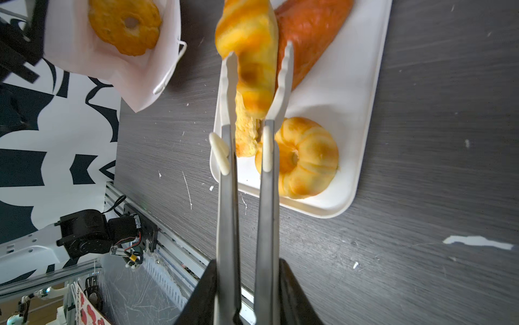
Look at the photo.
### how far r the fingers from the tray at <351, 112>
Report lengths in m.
0.180

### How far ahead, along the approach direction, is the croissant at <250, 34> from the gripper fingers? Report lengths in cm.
15.1

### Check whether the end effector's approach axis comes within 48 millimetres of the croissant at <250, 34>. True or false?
False.

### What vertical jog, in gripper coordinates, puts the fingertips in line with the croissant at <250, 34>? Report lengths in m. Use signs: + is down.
-0.114

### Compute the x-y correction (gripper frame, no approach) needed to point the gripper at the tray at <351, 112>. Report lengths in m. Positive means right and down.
(0.112, -0.047)

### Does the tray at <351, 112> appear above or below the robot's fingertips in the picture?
Above.

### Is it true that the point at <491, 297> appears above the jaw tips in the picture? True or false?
False.

